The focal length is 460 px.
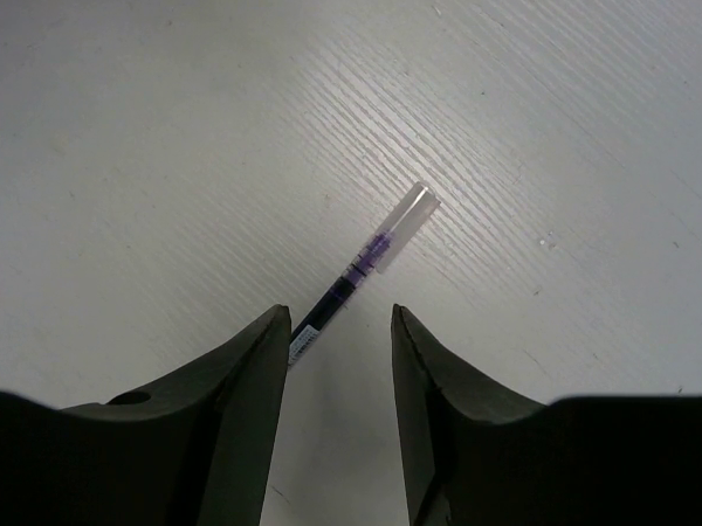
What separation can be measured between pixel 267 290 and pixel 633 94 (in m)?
0.196

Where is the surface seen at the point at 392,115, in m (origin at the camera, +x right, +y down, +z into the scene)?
(0.020, -0.070, 0.217)

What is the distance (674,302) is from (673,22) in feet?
0.426

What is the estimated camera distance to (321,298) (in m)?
0.220

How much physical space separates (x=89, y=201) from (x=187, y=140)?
0.058m

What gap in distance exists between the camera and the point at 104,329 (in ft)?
0.747

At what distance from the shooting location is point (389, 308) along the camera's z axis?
21.9 centimetres

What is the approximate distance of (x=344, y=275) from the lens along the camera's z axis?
0.216 meters

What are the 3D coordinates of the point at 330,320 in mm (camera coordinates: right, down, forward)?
(-10, 28, 220)

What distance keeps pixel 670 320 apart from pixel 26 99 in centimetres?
33.0

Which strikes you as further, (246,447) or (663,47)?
(663,47)

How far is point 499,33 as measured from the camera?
213mm

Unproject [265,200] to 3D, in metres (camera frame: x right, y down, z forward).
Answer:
(-0.041, -0.030, 0.221)

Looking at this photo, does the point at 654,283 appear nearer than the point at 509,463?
No

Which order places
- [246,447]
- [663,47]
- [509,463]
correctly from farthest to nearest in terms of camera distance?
[663,47] → [246,447] → [509,463]

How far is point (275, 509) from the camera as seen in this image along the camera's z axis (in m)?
0.224

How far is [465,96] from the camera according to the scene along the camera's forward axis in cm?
21.5

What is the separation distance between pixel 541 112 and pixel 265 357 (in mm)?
177

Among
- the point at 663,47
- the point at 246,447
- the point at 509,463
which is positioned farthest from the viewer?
the point at 663,47

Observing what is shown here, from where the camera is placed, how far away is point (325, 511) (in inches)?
8.75

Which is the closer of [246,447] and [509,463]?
[509,463]

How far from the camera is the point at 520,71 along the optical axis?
0.213 metres

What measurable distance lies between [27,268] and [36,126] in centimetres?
7.0
